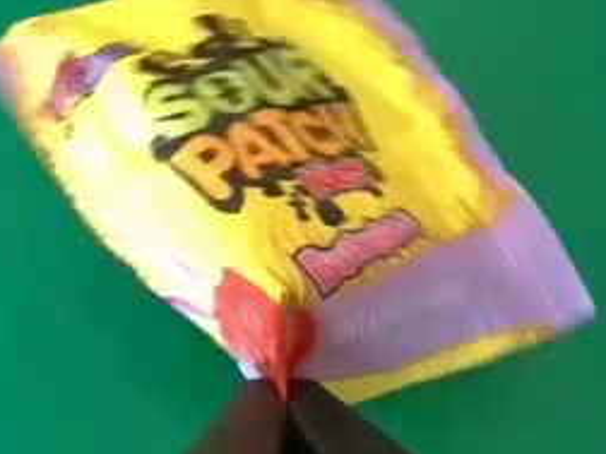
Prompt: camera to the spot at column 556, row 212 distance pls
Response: 165 mm.

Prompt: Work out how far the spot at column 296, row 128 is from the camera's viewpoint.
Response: 119 mm.

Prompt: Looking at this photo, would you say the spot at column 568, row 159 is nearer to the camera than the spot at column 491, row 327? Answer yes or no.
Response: No.

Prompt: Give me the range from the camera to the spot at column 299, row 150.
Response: 118 mm.

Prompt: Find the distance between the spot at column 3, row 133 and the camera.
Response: 167 mm.

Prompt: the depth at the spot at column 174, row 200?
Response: 109 mm.

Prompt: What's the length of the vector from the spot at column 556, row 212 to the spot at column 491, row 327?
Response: 53 mm.

